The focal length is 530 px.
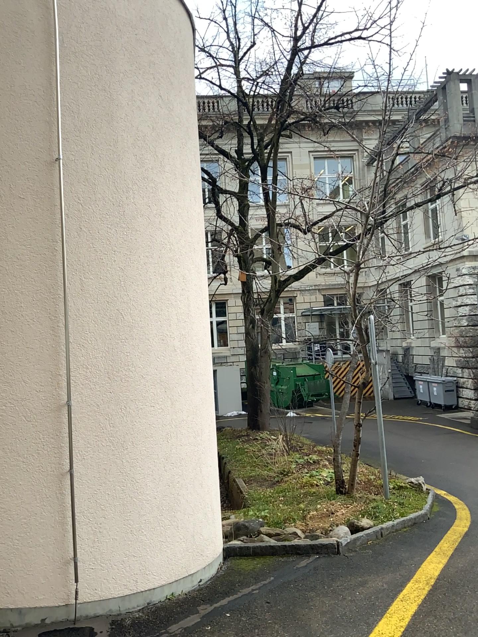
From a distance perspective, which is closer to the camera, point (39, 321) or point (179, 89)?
point (39, 321)

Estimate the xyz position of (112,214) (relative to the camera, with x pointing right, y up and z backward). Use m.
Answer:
(-0.83, 0.64, -3.49)

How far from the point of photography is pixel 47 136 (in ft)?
10.8

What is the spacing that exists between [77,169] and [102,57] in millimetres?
810

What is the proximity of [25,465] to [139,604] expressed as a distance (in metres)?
1.16

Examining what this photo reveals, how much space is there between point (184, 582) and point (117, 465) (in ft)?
3.43

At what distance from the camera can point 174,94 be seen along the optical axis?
4.06 m

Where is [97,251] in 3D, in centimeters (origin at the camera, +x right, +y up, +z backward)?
(-90, 39, -340)

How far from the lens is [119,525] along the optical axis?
10.9 feet

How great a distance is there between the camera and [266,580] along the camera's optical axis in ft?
12.6

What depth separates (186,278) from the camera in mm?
3955

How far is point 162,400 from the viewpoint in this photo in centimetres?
362

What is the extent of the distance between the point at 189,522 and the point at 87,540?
81 cm

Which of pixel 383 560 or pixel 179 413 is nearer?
pixel 179 413

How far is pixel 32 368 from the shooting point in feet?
10.4

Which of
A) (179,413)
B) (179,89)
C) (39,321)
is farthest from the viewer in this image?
(179,89)

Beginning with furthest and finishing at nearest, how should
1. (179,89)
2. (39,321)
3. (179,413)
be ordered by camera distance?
1. (179,89)
2. (179,413)
3. (39,321)

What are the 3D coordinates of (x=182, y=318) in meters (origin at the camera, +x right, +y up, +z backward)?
(-0.41, -0.05, -3.87)

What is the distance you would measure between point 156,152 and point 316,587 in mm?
3279

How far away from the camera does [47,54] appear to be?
11.0 feet

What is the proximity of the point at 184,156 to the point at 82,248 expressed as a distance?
1206mm

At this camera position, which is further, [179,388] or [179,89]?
[179,89]

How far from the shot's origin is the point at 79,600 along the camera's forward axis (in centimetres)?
317
